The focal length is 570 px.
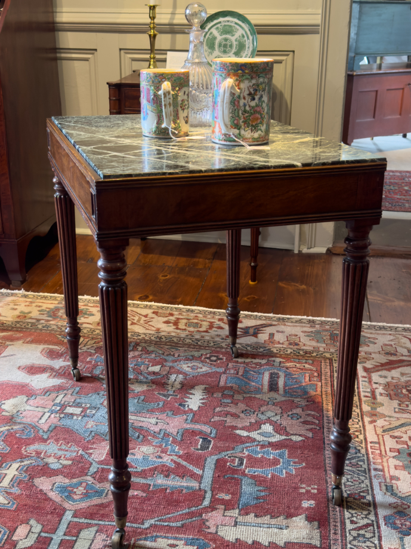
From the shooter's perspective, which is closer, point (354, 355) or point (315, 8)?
point (354, 355)

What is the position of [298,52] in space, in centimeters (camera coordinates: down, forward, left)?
(-107, 276, -45)

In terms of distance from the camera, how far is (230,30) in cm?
240

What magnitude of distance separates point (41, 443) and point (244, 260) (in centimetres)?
164

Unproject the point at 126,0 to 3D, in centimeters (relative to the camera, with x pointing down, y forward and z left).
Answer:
(-137, 283, 40)

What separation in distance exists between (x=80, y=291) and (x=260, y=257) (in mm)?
980

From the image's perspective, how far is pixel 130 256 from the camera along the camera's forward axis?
2.98 meters

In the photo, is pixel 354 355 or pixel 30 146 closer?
pixel 354 355

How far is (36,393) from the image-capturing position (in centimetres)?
177

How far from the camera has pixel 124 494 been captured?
1224 millimetres

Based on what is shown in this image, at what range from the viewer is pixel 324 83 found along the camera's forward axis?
2.78 m

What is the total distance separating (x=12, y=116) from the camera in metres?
2.48

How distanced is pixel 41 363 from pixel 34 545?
80 cm

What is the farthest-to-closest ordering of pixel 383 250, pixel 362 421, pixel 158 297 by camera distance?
1. pixel 383 250
2. pixel 158 297
3. pixel 362 421

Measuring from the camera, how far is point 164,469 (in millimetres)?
1461

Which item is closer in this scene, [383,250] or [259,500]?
[259,500]

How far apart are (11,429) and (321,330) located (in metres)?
1.18

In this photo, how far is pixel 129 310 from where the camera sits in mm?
2338

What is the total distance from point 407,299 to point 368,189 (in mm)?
1497

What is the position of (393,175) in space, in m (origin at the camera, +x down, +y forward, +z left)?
(-0.82, 4.75, -1.57)

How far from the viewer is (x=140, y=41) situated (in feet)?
9.44

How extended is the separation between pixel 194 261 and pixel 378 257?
97 cm

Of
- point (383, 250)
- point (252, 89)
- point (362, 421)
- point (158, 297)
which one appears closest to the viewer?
point (252, 89)
